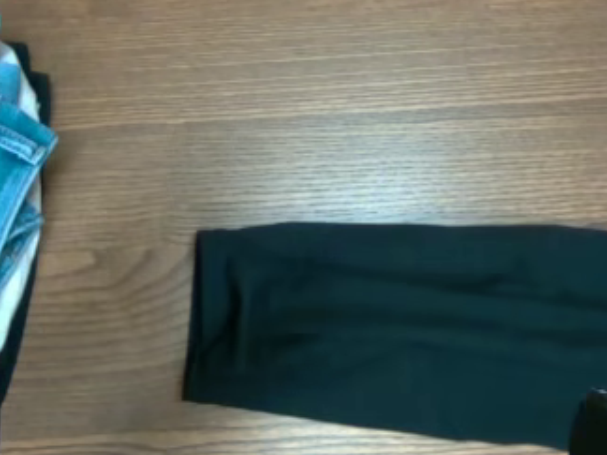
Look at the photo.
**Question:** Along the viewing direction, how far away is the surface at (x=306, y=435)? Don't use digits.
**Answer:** seventeen inches

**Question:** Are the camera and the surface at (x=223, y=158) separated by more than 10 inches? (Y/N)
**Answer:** Y

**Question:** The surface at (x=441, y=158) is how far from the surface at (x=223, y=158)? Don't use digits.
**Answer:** six inches

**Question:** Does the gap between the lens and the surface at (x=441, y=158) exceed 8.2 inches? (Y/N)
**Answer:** Y

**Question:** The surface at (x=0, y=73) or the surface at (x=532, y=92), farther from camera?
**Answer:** the surface at (x=532, y=92)

